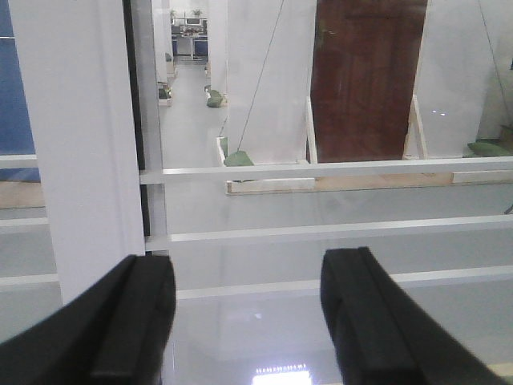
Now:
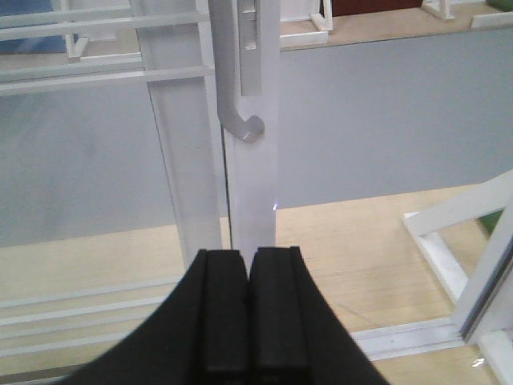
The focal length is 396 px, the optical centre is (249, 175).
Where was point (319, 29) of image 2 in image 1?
[305, 175]
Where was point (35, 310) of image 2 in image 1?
out of view
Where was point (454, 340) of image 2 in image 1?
out of view
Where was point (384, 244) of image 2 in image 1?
out of view
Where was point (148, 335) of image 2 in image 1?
on the gripper
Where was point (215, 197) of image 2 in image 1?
out of view
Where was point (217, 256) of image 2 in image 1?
on the gripper
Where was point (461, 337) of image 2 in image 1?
out of view
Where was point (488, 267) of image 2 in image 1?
out of view
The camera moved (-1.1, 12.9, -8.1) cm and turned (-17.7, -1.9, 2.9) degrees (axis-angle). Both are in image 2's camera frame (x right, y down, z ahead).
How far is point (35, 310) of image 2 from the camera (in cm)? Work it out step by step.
In image 1: out of view, so can't triangulate
Depth ≈ 83.1 cm
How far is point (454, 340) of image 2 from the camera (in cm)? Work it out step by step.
In image 1: out of view, so can't triangulate
Depth ≈ 101.5 cm
